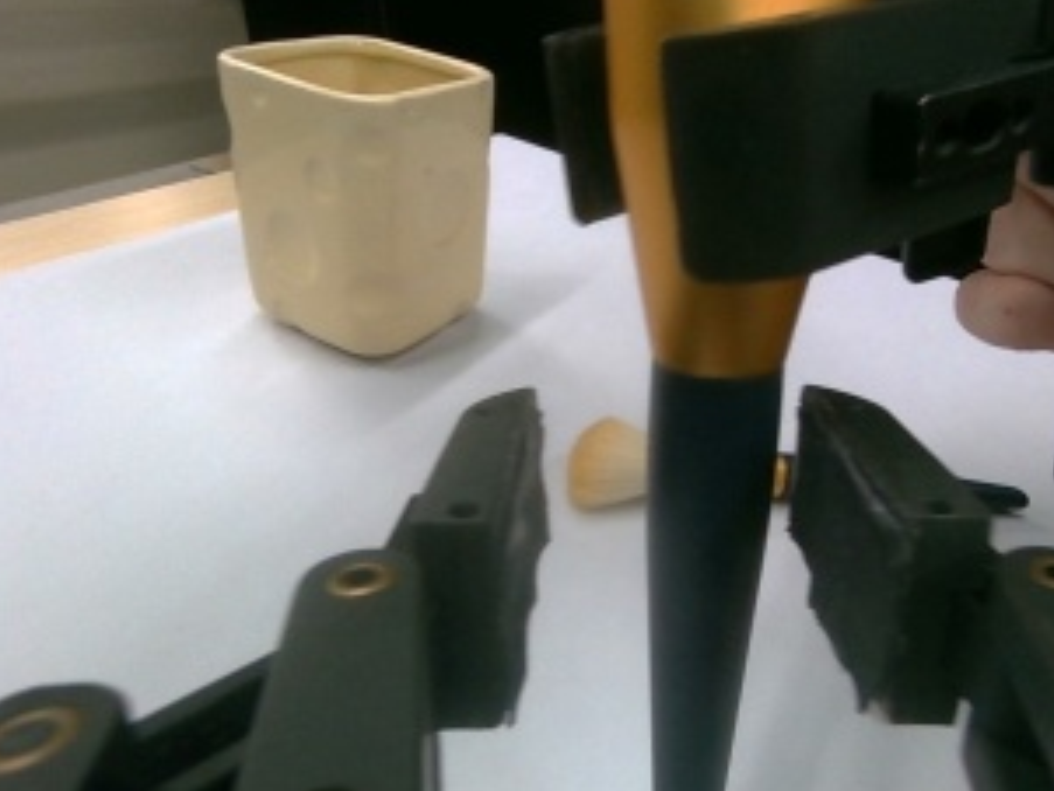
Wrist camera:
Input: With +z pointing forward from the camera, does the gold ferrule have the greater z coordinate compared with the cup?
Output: No.
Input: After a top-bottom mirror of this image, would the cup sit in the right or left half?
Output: Left.
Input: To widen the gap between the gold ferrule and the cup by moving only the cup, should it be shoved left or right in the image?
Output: Left.
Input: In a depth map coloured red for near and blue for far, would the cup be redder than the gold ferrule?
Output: No.
